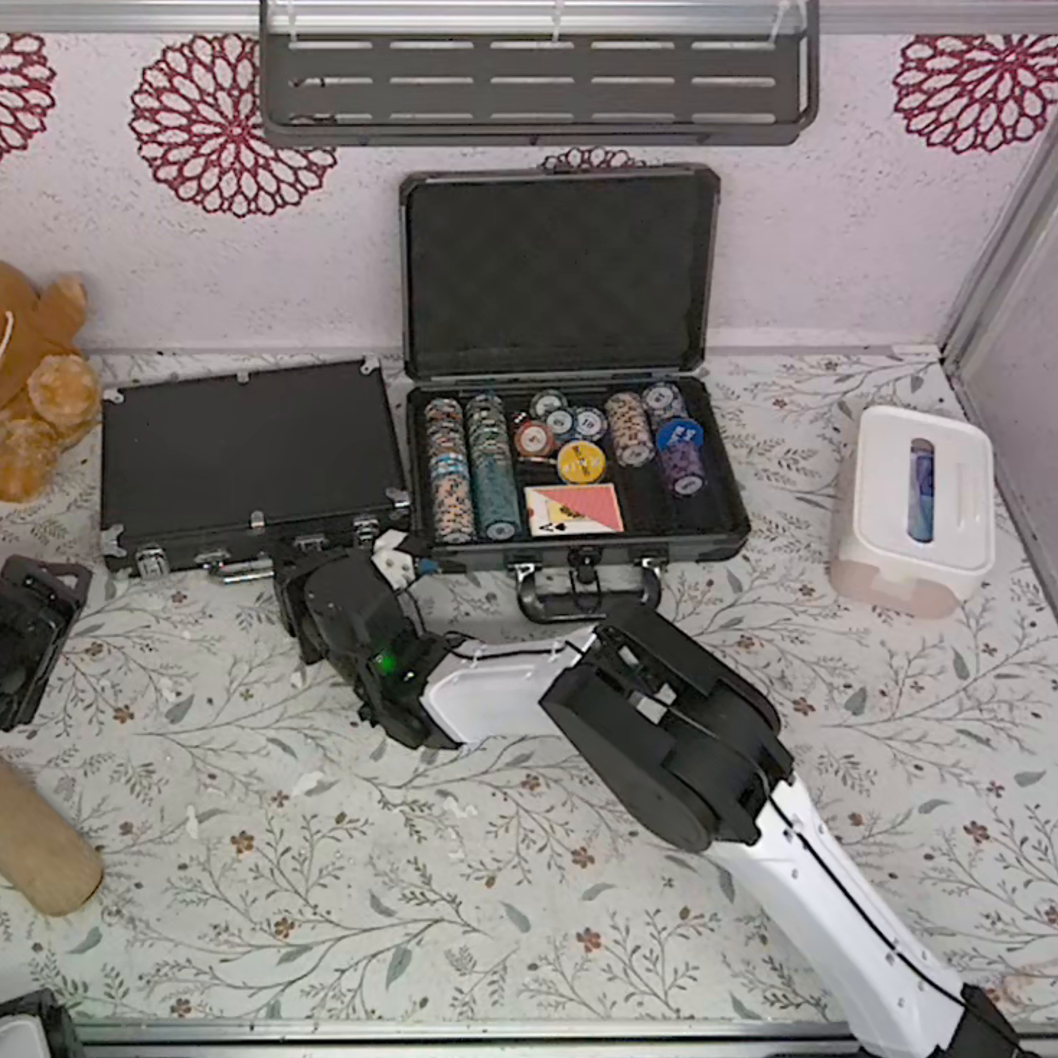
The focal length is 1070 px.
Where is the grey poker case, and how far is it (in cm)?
(568, 433), 113.7 cm
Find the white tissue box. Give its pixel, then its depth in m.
(924, 534), 0.988 m
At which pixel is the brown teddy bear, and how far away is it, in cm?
(25, 384), 101.2 cm
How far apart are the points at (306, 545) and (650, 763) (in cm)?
49.5
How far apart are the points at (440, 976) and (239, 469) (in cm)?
49.4
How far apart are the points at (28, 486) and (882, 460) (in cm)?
82.5
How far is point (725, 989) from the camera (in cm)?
81.6
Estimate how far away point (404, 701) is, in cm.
80.7
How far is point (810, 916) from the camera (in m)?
0.637
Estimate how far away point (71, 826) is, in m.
0.890
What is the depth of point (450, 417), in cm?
112.6
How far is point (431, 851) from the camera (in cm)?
88.3
